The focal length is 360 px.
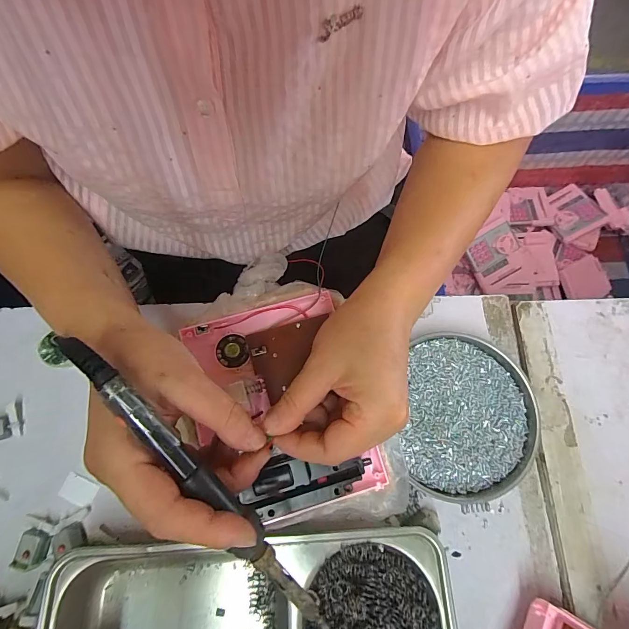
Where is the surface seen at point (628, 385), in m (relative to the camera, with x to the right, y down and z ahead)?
(0.288, 0.066, 0.330)

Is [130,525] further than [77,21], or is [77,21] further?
[130,525]

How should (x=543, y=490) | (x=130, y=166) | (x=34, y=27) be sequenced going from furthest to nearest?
(x=543, y=490) → (x=130, y=166) → (x=34, y=27)

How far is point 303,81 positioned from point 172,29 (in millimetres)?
73

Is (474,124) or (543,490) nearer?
(474,124)

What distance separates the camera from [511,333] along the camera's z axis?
346 millimetres

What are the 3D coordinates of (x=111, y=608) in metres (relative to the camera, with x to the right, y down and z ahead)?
(-0.155, 0.224, 0.268)

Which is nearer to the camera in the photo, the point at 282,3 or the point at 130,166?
the point at 282,3

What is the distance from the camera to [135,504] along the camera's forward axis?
0.525 ft

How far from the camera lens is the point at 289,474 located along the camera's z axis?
24.8 cm

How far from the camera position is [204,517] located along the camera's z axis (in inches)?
6.41

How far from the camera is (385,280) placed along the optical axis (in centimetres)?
23.6

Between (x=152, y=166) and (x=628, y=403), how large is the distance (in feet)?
1.44

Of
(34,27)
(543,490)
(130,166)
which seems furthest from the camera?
(543,490)

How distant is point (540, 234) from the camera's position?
106.6 centimetres

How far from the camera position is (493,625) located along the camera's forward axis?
28.0 cm

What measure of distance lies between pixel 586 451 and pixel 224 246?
37.4cm

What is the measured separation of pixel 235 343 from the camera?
11.69 inches

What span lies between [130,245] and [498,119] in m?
0.34

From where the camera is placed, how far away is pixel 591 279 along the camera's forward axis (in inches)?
39.89

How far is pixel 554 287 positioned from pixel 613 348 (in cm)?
76.2

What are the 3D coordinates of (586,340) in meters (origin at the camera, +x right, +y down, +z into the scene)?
(0.259, 0.025, 0.342)

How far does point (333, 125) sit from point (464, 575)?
361 mm
